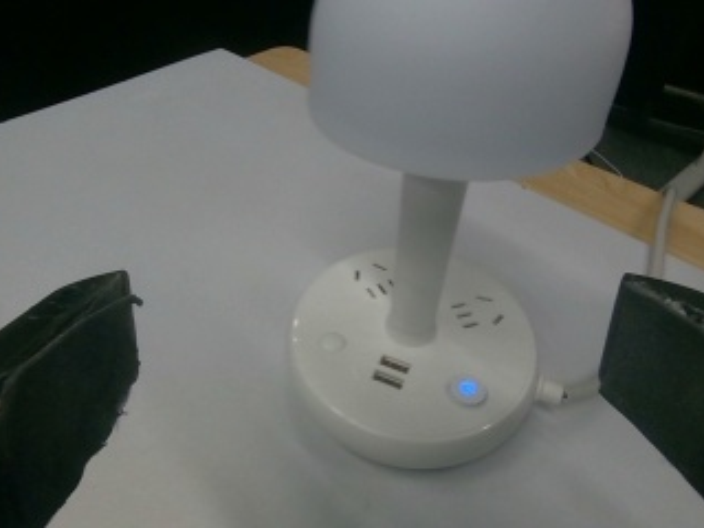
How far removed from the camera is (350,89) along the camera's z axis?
124 millimetres

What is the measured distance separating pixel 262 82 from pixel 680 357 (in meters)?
0.485

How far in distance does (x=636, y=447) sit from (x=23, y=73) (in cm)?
62.1

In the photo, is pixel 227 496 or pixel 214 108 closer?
pixel 227 496

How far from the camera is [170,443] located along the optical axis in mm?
215

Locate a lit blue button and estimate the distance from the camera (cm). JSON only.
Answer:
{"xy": [465, 388], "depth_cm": 20.5}

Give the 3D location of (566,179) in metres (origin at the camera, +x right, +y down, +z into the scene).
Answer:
(0.176, -0.070, 0.406)

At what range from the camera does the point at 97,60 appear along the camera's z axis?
1.772 ft

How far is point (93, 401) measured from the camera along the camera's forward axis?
0.069 meters

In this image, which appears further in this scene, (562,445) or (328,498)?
(562,445)

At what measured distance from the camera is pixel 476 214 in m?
0.339

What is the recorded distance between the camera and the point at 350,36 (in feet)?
0.388

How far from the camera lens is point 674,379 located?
0.079 m

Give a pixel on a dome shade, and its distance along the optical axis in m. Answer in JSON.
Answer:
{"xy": [469, 78], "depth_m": 0.111}

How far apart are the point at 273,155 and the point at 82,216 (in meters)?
0.154

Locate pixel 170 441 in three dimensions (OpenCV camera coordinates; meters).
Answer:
(-0.084, 0.082, 0.215)

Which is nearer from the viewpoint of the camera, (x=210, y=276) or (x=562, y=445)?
(x=562, y=445)

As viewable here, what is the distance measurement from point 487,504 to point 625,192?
296mm

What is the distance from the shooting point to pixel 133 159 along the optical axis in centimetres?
38.6
